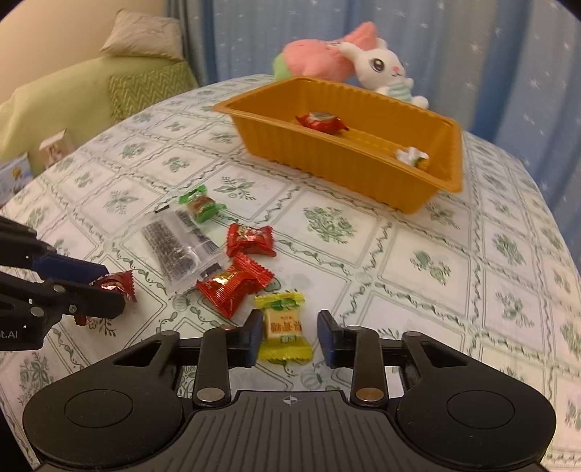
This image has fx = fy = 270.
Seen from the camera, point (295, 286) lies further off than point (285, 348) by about four centimetres.
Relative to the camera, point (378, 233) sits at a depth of twenty-four centimetres.
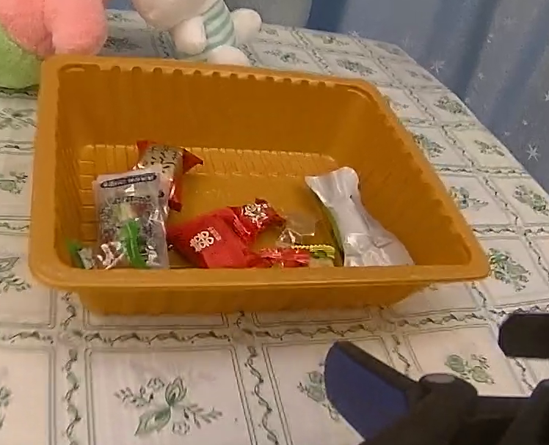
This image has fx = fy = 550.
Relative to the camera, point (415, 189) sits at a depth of thirty-nine centimetres.
